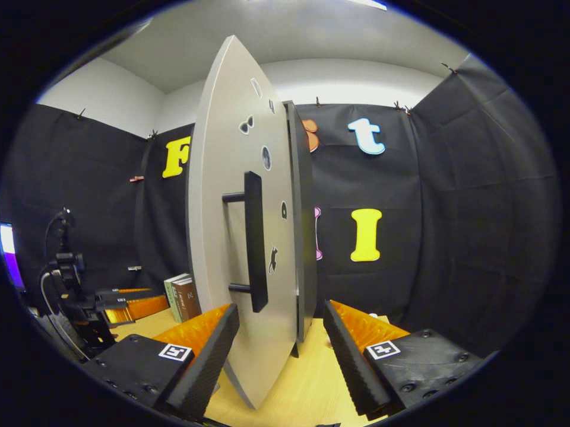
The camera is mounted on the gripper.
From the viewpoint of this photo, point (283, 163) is 0.392 m away.
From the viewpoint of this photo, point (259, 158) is 0.263 m away.
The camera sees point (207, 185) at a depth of 0.146 m.
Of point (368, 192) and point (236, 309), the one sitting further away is point (368, 192).
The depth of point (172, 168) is 0.926 m.
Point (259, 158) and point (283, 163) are 0.136 m apart.
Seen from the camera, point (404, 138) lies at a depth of 0.821 m.
